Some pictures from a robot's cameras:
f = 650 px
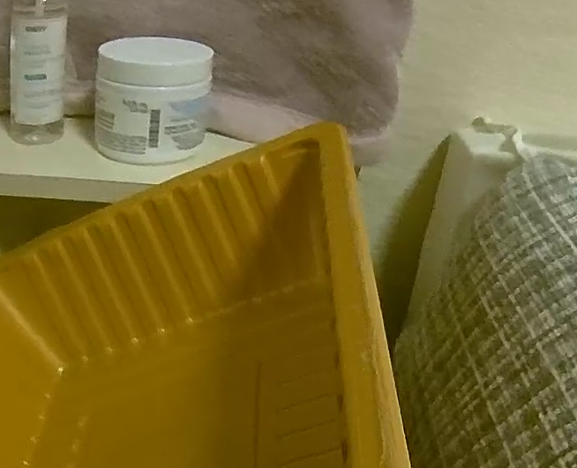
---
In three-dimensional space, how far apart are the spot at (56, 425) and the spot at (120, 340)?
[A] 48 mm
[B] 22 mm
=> [A]
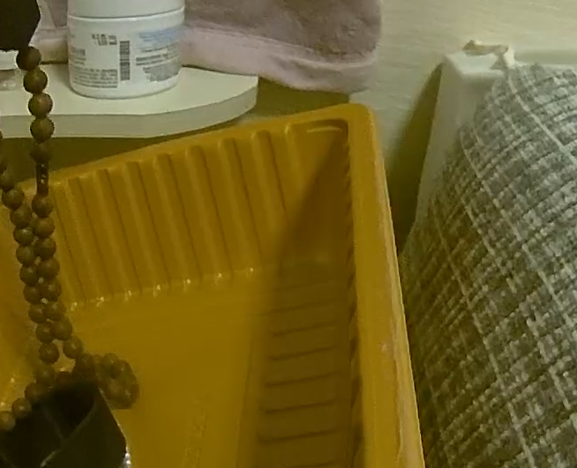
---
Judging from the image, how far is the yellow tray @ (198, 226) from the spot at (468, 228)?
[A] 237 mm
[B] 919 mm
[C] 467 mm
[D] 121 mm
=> [D]
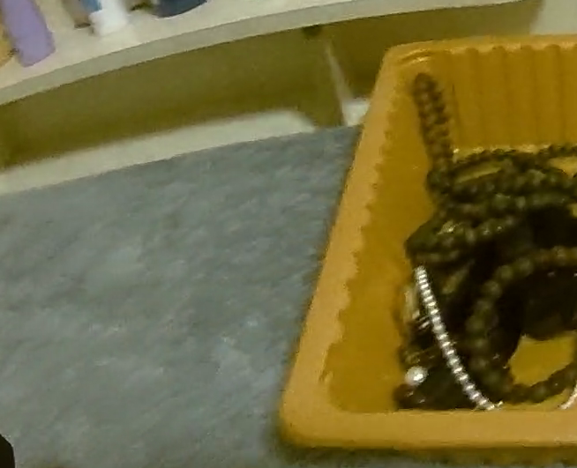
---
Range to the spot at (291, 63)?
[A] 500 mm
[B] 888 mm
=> [A]
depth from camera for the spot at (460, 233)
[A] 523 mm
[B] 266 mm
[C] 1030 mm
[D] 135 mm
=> [B]
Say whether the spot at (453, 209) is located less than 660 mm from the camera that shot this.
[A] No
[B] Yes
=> [B]
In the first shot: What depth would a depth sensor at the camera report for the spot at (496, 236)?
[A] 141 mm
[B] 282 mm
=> [B]
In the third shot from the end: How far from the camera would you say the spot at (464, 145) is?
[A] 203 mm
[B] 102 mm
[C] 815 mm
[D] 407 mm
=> [D]
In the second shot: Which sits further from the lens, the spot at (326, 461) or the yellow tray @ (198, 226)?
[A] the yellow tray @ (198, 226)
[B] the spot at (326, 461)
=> [A]
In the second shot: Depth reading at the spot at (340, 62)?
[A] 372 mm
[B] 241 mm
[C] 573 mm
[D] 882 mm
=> [A]
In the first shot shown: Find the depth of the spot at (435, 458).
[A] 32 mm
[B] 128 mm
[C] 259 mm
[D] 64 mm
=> [C]
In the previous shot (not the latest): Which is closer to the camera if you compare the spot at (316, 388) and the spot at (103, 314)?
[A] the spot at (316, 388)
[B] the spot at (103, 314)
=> [A]
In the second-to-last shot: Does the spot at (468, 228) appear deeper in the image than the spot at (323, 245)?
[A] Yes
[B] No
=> [B]
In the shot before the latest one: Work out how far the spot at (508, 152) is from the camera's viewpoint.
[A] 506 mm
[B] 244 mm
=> [B]
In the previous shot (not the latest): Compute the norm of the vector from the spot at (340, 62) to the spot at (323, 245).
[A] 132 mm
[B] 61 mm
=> [A]
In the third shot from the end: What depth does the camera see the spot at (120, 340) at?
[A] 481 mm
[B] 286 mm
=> [B]
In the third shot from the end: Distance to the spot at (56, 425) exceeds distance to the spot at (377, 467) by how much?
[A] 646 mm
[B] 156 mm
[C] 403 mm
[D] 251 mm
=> [B]
